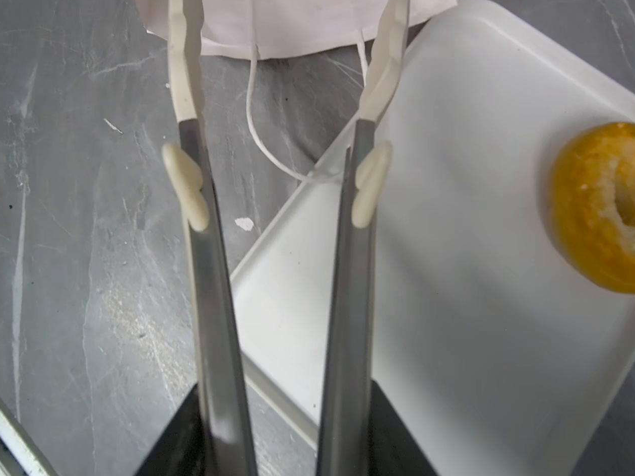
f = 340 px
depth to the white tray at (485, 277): 24.3 cm
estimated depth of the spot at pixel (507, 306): 24.2 cm
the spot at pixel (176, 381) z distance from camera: 22.6 cm
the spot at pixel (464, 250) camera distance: 24.3 cm
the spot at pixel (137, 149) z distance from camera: 23.9 cm
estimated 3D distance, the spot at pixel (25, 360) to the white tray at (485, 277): 31.4 cm
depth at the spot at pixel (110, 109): 24.0 cm
